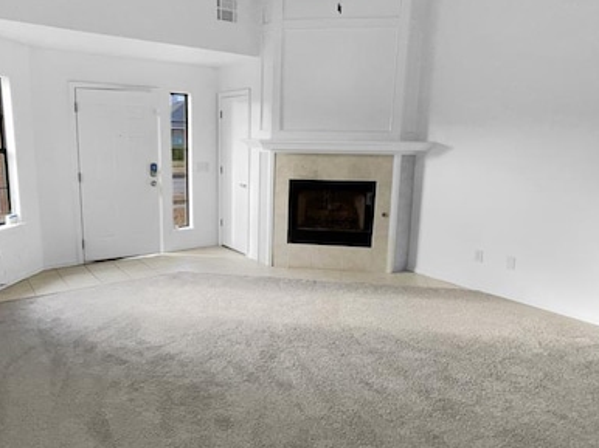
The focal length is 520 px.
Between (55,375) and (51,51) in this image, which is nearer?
(55,375)

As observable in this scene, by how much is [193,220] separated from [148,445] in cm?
453

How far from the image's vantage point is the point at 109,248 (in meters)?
6.10

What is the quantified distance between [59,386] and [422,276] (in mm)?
4038

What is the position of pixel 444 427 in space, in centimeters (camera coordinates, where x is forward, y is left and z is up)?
(286, -79, -112)

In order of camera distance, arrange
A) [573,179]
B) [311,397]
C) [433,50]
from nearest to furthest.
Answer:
[311,397]
[573,179]
[433,50]

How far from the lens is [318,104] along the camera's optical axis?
19.1 feet

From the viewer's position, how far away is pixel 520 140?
4.98 m

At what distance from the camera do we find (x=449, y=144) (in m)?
5.60

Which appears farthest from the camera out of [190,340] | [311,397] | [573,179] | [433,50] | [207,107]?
[207,107]

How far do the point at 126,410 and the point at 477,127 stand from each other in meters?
4.18

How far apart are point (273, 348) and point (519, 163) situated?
9.59ft

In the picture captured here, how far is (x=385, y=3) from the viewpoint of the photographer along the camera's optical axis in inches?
218

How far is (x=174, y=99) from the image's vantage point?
6.54 metres

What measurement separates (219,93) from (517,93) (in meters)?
3.52

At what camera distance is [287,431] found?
2742 mm

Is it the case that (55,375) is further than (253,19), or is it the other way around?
(253,19)

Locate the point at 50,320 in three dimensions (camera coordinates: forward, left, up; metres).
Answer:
(4.15, 2.05, -0.79)

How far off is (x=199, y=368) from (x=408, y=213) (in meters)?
3.42

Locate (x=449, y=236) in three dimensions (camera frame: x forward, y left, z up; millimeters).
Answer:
(5710, -1595, -143)

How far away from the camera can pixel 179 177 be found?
1047 centimetres

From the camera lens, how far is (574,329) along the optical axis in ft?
14.6

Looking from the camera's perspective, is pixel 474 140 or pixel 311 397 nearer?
pixel 311 397
